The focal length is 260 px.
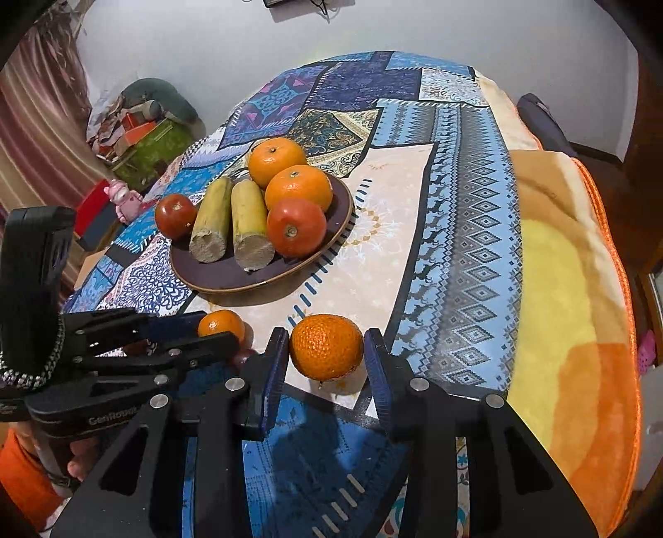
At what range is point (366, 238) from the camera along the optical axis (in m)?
0.212

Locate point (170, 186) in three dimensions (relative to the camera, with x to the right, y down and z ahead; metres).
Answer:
(-0.368, -0.212, 0.510)

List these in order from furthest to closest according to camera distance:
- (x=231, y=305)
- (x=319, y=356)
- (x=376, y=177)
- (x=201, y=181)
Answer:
(x=201, y=181) → (x=376, y=177) → (x=231, y=305) → (x=319, y=356)

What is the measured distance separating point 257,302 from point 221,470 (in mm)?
160

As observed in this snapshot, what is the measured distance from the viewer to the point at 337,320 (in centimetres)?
12.0

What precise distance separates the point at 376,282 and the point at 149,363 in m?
0.156

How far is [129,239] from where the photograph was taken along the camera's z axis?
341mm

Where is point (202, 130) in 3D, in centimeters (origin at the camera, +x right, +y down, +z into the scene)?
(-83.4, -98.5, 140.3)

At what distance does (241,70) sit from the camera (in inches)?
41.39

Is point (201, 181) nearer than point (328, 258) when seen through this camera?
No

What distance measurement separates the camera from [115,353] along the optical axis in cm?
18.4

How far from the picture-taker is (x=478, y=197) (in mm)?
175

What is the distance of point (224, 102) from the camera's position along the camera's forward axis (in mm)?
1231

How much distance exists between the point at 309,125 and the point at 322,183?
0.218 metres

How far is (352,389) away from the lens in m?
0.143

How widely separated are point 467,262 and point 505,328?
54mm

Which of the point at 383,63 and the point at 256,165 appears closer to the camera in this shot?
the point at 256,165
